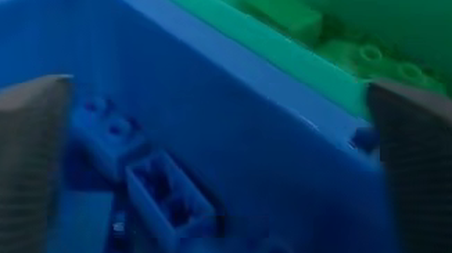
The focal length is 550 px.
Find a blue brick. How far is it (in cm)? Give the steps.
Position in the image: (111, 137)
Opposite edges: (88, 154), (126, 117)
Size in the image = √((126 − 88)² + (154 − 117)²) = 53 px
Actual size ≈ 1.9 cm
Distance from the camera = focal length × actual size / size in the image = 550 × 1.9 / 53 = 19.7 cm
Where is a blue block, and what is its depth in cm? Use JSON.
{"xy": [169, 202], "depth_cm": 18.1}
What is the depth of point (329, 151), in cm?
12.7
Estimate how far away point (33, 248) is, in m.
0.076
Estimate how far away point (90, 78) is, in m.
0.210
